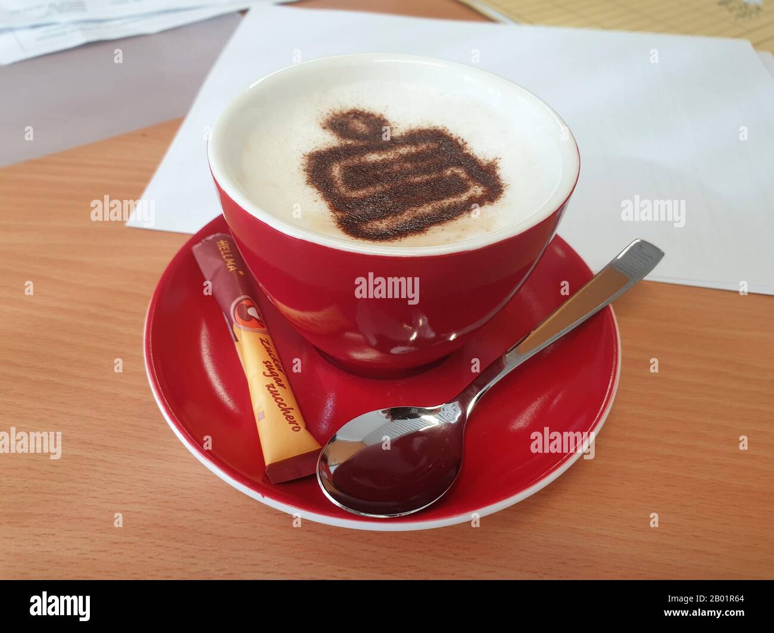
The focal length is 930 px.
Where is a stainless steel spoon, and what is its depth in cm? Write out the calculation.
Location: (433, 435)
Endpoints: (333, 502), (658, 249)
Apparent size = √((658 - 333)² + (502 - 249)²) = 412 px
Actual size ≈ 12.0 cm
Distance from the camera = focal length × actual size / apparent size = 930 × 12.0 / 412 = 27.1 cm
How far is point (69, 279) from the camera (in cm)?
33.6
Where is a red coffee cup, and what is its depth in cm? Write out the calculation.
Location: (384, 277)
Endpoints: (221, 197), (533, 265)
Apparent size = √((533 - 221)² + (265 - 197)²) = 319 px
Actual size ≈ 9.2 cm
Distance from the camera = focal length × actual size / apparent size = 930 × 9.2 / 319 = 26.8 cm
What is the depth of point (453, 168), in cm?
30.1
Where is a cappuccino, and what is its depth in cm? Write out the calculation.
Location: (399, 162)
Endpoints: (240, 158), (561, 169)
Apparent size = √((561 - 240)² + (169 - 158)²) = 321 px
Actual size ≈ 10.3 cm
Distance from the camera = focal length × actual size / apparent size = 930 × 10.3 / 321 = 29.8 cm
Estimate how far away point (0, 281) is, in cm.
33.4
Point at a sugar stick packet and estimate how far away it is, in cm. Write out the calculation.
Location: (258, 363)
Endpoints: (212, 235), (298, 476)
Apparent size = √((298 - 212)² + (476 - 235)²) = 256 px
Actual size ≈ 8.0 cm
Distance from the camera = focal length × actual size / apparent size = 930 × 8.0 / 256 = 29.1 cm
